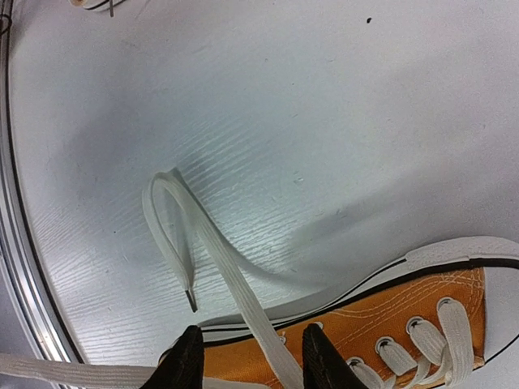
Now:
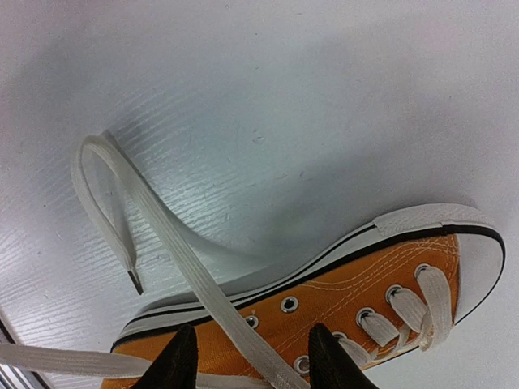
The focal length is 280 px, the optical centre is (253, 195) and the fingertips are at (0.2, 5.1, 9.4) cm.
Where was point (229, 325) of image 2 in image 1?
[265, 341]
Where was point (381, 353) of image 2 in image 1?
[400, 383]
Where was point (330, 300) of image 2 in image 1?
[352, 326]
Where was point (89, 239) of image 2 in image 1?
[152, 262]
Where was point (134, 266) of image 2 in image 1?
[191, 286]
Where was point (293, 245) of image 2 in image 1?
[332, 276]
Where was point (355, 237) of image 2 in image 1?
[386, 269]
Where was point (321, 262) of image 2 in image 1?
[353, 292]
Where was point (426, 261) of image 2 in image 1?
[449, 294]
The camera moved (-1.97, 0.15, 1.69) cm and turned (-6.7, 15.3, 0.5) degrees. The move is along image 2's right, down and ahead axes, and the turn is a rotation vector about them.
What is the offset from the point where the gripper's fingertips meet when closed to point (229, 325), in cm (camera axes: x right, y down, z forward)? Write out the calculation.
In image 1: (265, 341)
Lens distortion: large, but it has little effect on this depth
Without the rotation = (265, 341) rotated by (6.7, -15.3, -0.5) degrees = (192, 304)
Parallax in x = 192 - 229 = -37 px
Pixels from centre = 192 - 253 = -61 px
Depth = (focal length * move right - pixels from centre * move ahead) / parallax = (280 * (-1.97) - (-61) * 1.69) / (-37) = (-551.6 - (-103.09)) / (-37) = -448.51 / (-37) = 12.1 cm
Right of the camera: about -1.1 cm
Down from the camera: about 6.1 cm
From the fingertips = (right, down, depth) - fingertips = (-1.1, 6.1, 12.1) - (0.2, 5.1, 9.4) = (-1.3, 1.0, 2.7) cm
Between the fingers? no
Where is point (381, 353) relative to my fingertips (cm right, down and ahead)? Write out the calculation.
In image 1: (400, 383)
Lens distortion: too large to triangulate
Depth by eye: about 10.6 cm
Right of the camera: about 5.9 cm
Down from the camera: about 7.4 cm
From the fingertips = (right, down, depth) - fingertips = (5.9, 7.4, 10.6) - (0.2, 5.1, 9.4) = (5.7, 2.3, 1.2) cm
Between the fingers? no
